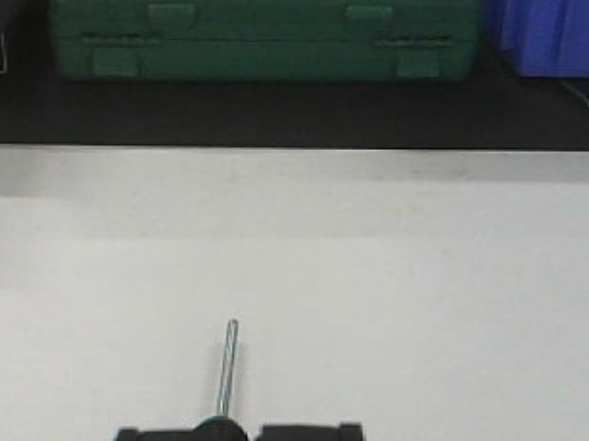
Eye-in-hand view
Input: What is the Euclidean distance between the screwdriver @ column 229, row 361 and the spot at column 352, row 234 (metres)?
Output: 0.174 m.
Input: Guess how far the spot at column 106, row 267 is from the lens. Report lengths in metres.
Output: 0.571 m.
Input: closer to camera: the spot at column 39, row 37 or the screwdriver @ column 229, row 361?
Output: The screwdriver @ column 229, row 361.
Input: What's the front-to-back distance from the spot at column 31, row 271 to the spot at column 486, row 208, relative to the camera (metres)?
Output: 0.115 m.
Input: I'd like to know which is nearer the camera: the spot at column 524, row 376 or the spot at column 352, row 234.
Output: The spot at column 524, row 376.
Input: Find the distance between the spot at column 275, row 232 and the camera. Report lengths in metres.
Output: 0.627 m.
